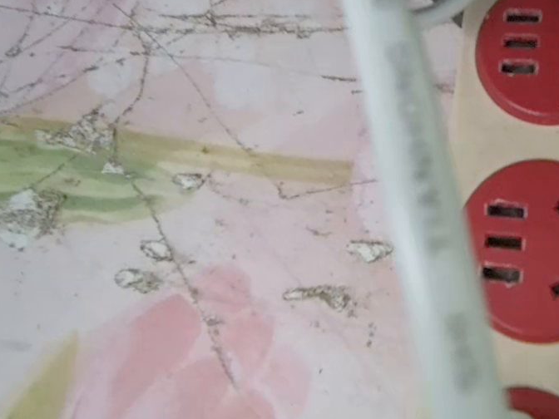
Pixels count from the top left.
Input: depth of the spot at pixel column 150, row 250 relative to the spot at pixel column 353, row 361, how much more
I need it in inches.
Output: 1.5 in
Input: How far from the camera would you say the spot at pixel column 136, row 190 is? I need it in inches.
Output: 8.0 in
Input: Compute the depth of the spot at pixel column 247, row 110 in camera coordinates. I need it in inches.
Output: 7.5 in
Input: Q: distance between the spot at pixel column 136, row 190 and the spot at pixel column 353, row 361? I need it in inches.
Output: 3.5 in
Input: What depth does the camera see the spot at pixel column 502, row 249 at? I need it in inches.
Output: 4.5 in
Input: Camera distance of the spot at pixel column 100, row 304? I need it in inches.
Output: 7.8 in
